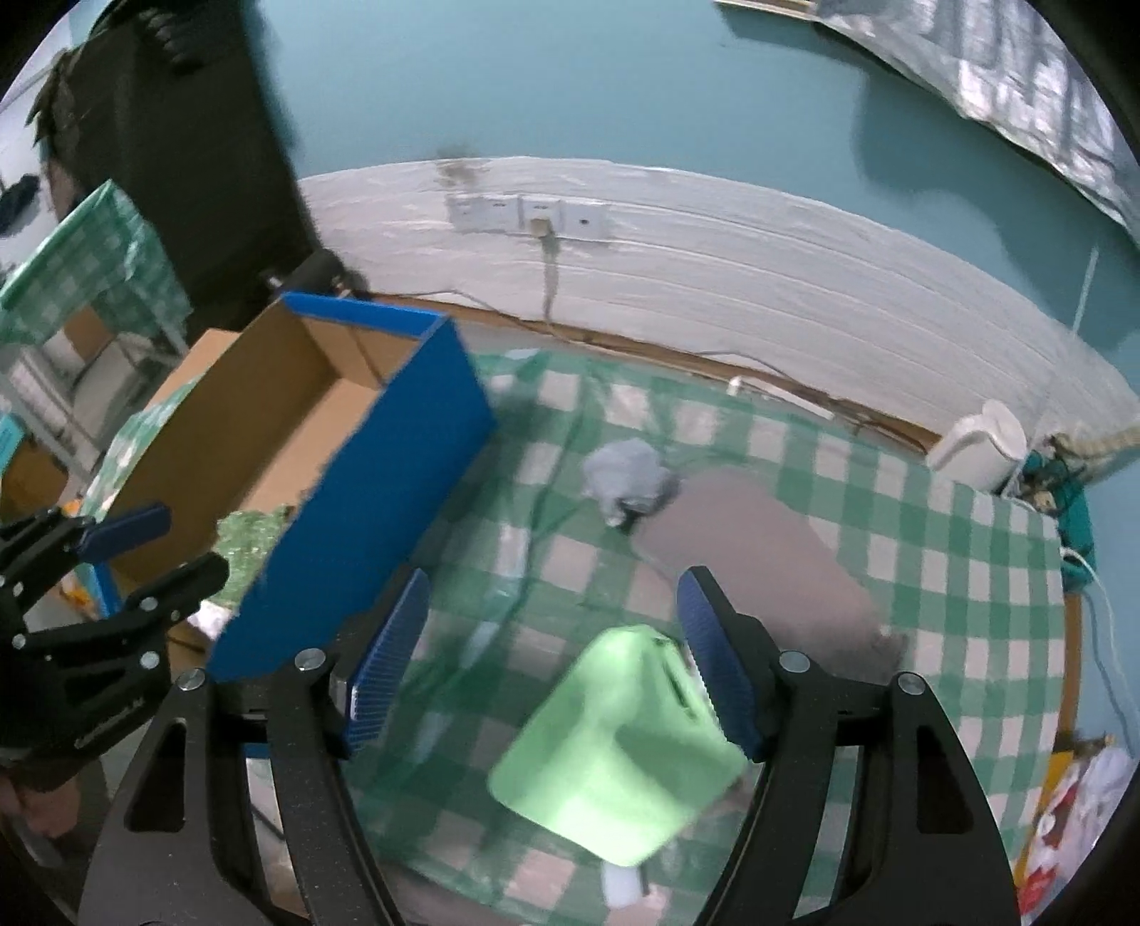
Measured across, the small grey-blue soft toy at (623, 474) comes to 2.0 inches.
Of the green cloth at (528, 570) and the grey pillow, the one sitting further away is the green cloth.
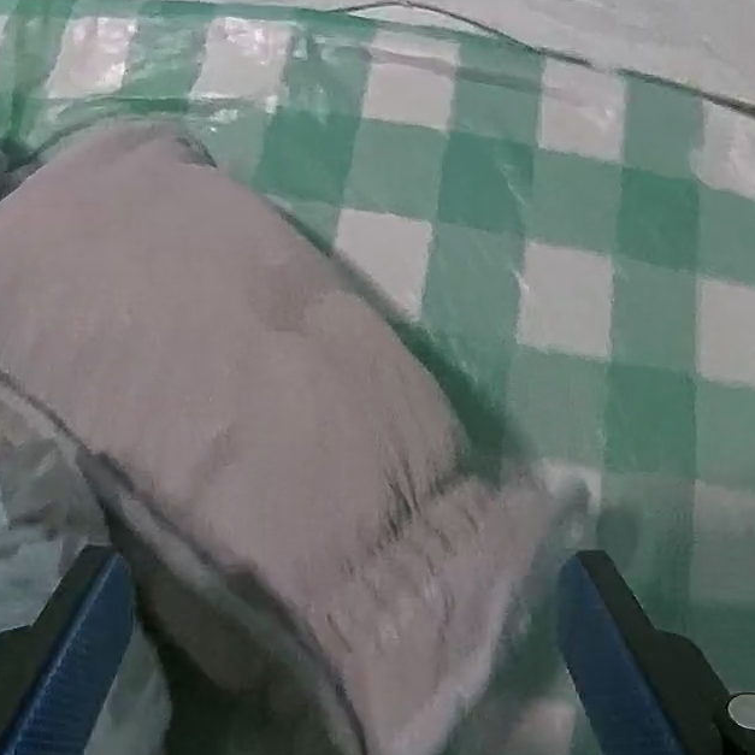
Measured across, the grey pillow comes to 2.9 inches.
